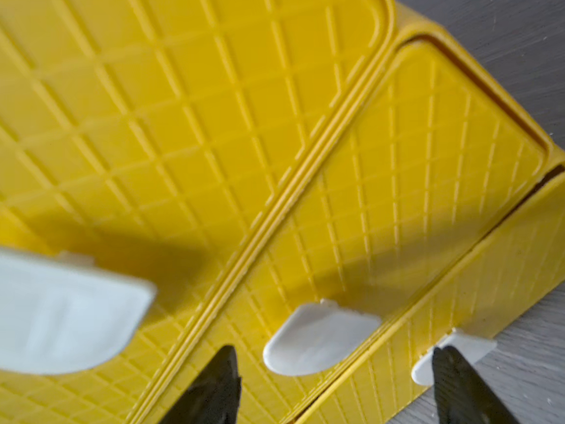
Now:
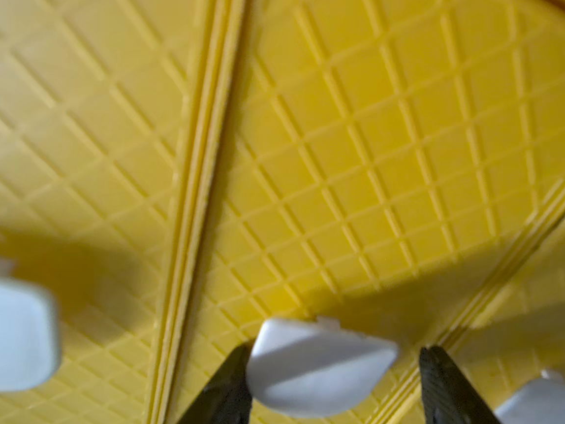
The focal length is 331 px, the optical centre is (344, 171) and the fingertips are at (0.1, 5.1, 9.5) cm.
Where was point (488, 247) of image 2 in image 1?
[445, 251]
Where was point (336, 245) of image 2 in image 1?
[355, 249]
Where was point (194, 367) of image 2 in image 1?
[207, 344]
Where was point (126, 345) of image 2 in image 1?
[162, 327]
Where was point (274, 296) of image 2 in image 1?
[297, 285]
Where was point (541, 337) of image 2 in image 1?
[457, 305]
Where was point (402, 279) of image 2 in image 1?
[388, 272]
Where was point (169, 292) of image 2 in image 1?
[222, 282]
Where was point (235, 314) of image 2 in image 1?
[261, 299]
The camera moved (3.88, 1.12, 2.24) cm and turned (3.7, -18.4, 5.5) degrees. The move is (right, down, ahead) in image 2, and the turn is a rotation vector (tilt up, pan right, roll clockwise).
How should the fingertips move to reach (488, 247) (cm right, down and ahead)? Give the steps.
Same point in image 1: (445, 251)
Lens distortion: small
With the camera's turn undone = (445, 251) rotated by (-3.7, 18.4, -5.5) degrees = (593, 273)
Shift in x = 593 - 488 = 105 px
Pixels from centre = 593 - 344 = 249 px
Depth = (focal length · move right - pixels from centre · move ahead) / shift = (331 · 3.88 - 249 · 2.24) / 105 = (1284.28 - 557.76) / 105 = 726.52 / 105 = 6.9 cm
Right of the camera = (x - centre x) · depth / focal length = (488 - 344) · 6.9 / 331 = 3.0 cm
Down from the camera = (y - centre y) · depth / focal length = (247 - 171) · 6.9 / 331 = 1.6 cm
From the fingertips = (right, down, depth) - fingertips = (3.0, 1.6, 6.9) - (0.1, 5.1, 9.5) = (2.9, -3.5, -2.6) cm
Would the fingertips close on that exact spot? no
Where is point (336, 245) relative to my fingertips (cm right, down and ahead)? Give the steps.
Same point in image 1: (355, 249)
Lens distortion: small
With the camera's turn undone = (355, 249) rotated by (-3.7, 18.4, -5.5) degrees = (477, 271)
Shift in x = 477 - 336 = 141 px
Pixels from centre = 477 - 344 = 133 px
Depth = (focal length · move right - pixels from centre · move ahead) / shift = (331 · 3.88 - 133 · 2.24) / 141 = (1284.28 - 297.92) / 141 = 986.36 / 141 = 7.0 cm
Right of the camera ≈ -0.2 cm
Down from the camera ≈ 1.4 cm
From the fingertips = (right, down, depth) - fingertips = (-0.2, 1.4, 7.0) - (0.1, 5.1, 9.5) = (-0.3, -3.7, -2.5) cm
Would the fingertips close on that exact spot? no
